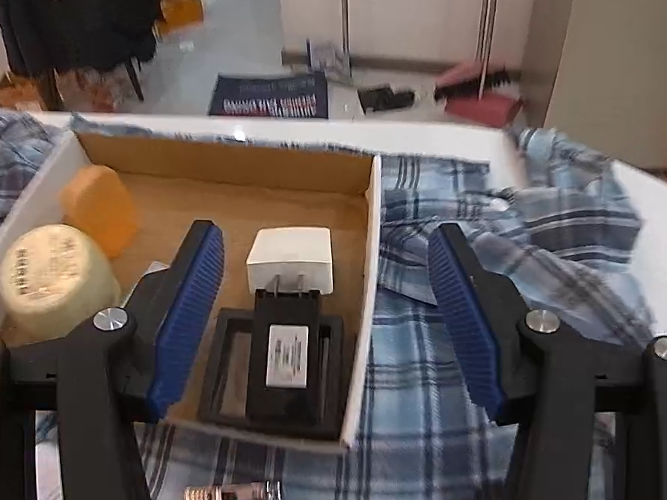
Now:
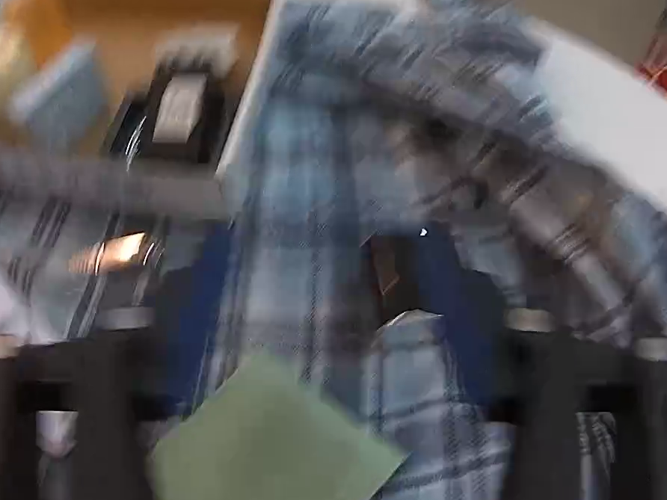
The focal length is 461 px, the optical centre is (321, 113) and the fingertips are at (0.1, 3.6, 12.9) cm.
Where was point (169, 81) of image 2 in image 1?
[273, 310]
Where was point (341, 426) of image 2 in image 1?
out of view
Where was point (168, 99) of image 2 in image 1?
[276, 337]
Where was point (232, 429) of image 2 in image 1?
out of view
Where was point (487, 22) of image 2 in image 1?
[591, 196]
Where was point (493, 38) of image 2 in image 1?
[599, 219]
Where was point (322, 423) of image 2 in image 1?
out of view
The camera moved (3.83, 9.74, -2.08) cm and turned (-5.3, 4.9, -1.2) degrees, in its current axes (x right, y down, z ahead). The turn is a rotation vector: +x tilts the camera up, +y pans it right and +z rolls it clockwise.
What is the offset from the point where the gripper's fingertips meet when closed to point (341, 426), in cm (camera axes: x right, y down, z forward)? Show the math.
In image 1: out of view, so can't triangulate
Estimated depth ≈ 13.8 cm
Right of the camera ≈ 0.7 cm
Down from the camera ≈ 11.3 cm
From the fingertips = (right, down, depth) - fingertips = (0.7, 11.3, 13.8) - (0.1, 3.6, 12.9) = (0.6, 7.7, 0.9) cm
Is that point where the fingertips would close? no
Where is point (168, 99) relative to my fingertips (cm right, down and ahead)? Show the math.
In image 1: (276, 337)
Lens distortion: too large to triangulate
Estimated depth ≈ 23.1 cm
Right of the camera ≈ -7.9 cm
Down from the camera ≈ -0.7 cm
From the fingertips = (right, down, depth) - fingertips = (-7.9, -0.7, 23.1) - (0.1, 3.6, 12.9) = (-8.0, -4.3, 10.2) cm
Is that point where the fingertips would close? no
